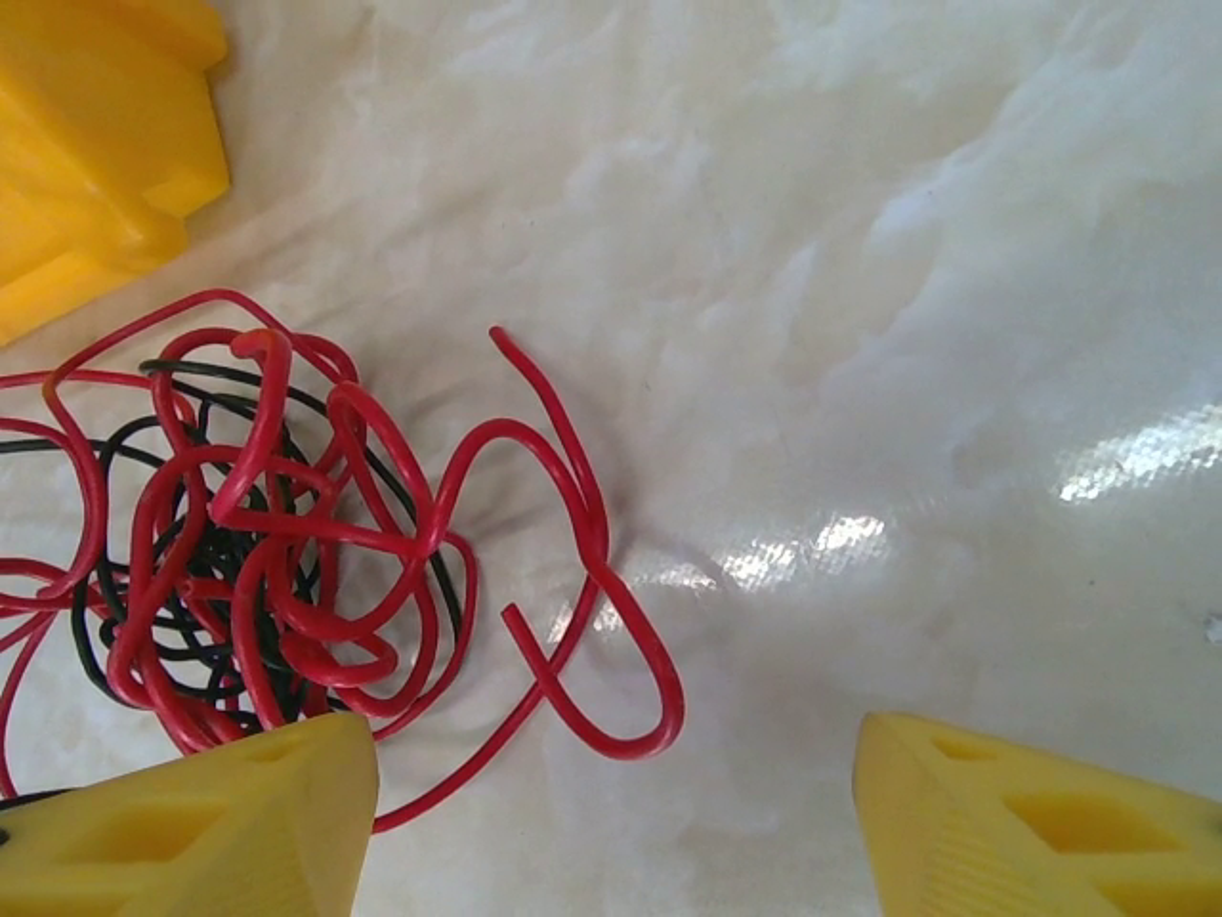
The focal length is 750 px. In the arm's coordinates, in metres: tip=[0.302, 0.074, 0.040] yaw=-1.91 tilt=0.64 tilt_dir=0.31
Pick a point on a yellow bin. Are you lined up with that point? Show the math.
Yellow bin: at (111, 153)
Spot straight below the gripper: (672, 708)
Error right in the picture ≈ -0.090 m
Error up in the picture ≈ 0.090 m
Picture right, in the arm's axes = (cos(yaw), sin(yaw)) = (cos(-1.91), sin(-1.91)) = (-0.333, -0.943)
Picture up, in the arm's axes = (-sin(yaw), cos(yaw)) = (0.943, -0.333)
Move = error right × picture right + error up × picture up = -0.090 × (-0.333, -0.943) + 0.090 × (0.943, -0.333) = (0.115, 0.055) m
New position = tip + move = (0.302, 0.074) + (0.115, 0.055) = (0.417, 0.129) m
Length of the move = √(0.115² + 0.055²) = 0.127 m
Lined up (within 0.02 m)? 0.127 ≥ 0.02, so no
